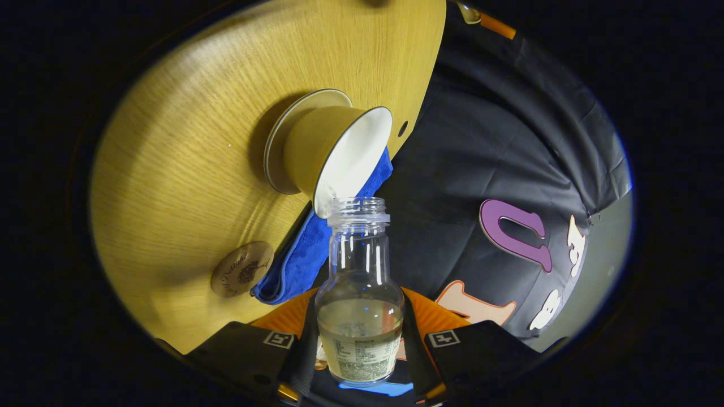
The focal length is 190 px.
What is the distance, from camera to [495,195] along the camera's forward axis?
17.12 inches

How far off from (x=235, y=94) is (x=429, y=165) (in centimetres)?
53.9

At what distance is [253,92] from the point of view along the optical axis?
2.95 inches

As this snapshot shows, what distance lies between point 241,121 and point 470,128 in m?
0.63

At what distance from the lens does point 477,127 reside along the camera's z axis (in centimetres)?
45.8

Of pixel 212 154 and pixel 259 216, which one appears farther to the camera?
pixel 259 216

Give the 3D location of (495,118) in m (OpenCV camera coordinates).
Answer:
(0.463, -0.352, 0.426)

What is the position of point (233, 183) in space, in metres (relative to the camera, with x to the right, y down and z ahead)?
(-0.094, -0.020, 0.107)

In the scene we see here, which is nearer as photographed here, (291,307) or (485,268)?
(291,307)

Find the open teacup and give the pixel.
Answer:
(334, 158)

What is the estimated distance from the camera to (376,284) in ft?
0.31

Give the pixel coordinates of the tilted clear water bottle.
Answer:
[360, 294]

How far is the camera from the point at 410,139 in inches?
21.65

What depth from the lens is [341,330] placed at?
0.259ft

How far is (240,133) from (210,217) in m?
0.07

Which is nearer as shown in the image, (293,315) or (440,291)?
(293,315)

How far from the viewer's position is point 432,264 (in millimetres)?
437

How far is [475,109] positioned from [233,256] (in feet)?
2.51

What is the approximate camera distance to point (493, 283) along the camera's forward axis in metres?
0.38
